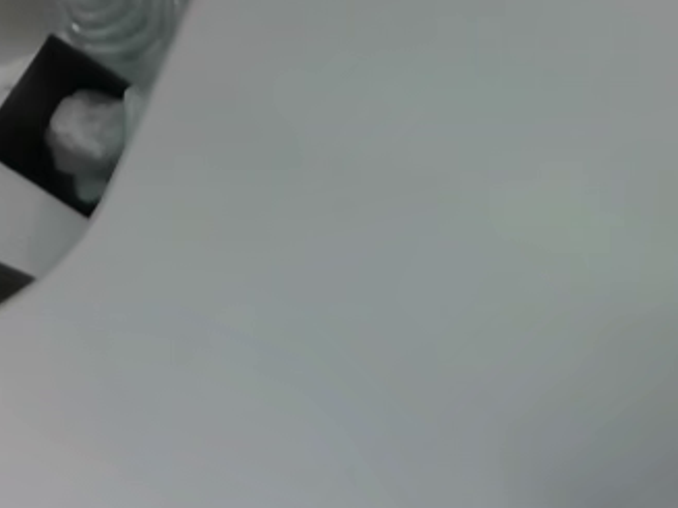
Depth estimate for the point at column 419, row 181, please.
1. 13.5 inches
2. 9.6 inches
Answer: 2.
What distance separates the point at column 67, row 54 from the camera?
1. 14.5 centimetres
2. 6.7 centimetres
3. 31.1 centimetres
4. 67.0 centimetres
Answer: 4.
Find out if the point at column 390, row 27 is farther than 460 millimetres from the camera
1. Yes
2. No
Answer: 2.
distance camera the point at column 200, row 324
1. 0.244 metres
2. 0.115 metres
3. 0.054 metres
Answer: 1.
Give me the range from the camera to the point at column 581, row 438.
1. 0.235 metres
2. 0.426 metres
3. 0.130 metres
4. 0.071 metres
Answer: 1.
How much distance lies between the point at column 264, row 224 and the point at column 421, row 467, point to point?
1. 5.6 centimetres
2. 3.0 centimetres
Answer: 1.
